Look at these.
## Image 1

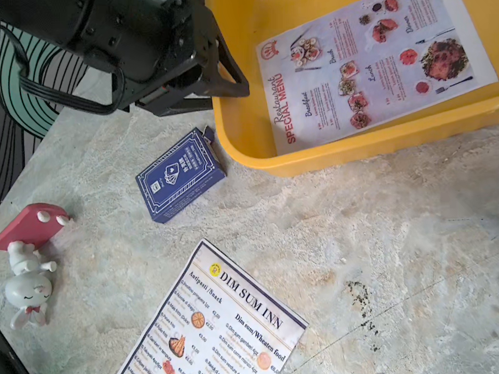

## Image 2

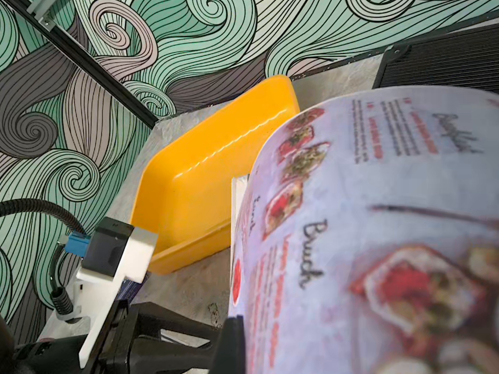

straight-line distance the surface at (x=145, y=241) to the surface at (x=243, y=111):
0.39 m
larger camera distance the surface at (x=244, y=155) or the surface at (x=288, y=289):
The surface at (x=244, y=155)
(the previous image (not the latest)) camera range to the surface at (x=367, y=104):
0.32 m
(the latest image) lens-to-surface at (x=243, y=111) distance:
0.58 m
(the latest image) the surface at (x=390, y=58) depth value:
0.40 m
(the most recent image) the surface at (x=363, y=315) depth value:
0.07 m
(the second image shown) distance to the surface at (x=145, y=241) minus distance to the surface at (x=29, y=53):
-0.48 m
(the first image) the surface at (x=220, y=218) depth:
0.35 m
